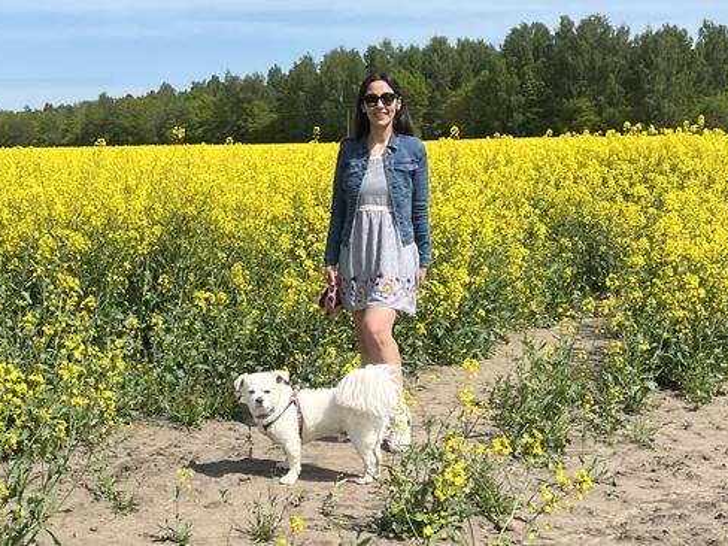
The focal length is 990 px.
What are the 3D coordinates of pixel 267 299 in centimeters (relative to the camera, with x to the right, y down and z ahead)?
(-67, 18, 689)

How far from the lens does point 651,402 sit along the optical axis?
22.0ft

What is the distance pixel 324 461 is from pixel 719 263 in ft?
12.2

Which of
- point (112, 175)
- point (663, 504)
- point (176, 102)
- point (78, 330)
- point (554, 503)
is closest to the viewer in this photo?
point (554, 503)

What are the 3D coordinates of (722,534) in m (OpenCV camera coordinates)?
(1.59, 1.16, 4.40)

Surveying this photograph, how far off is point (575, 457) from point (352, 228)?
1821 millimetres

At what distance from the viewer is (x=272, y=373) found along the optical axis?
16.0 ft

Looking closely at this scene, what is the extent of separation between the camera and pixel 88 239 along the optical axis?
24.1 ft

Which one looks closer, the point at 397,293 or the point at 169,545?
the point at 169,545

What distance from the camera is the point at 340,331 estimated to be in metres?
6.80

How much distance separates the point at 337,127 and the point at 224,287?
57.8 meters

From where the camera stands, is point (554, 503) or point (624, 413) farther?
point (624, 413)

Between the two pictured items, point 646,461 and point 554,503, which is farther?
point 646,461

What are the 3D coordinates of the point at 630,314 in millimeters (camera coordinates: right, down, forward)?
(1811, 279, 6740)

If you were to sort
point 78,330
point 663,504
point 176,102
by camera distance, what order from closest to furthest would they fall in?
point 663,504 < point 78,330 < point 176,102

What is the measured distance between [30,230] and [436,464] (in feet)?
12.5

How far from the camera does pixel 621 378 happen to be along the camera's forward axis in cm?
639

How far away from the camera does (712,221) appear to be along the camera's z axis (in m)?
9.17

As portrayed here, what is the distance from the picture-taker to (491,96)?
65805 mm

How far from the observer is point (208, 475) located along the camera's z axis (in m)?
5.18

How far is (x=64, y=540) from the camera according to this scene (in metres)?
4.29

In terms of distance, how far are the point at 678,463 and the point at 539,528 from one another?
1.40m

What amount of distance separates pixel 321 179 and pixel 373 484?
5.95m
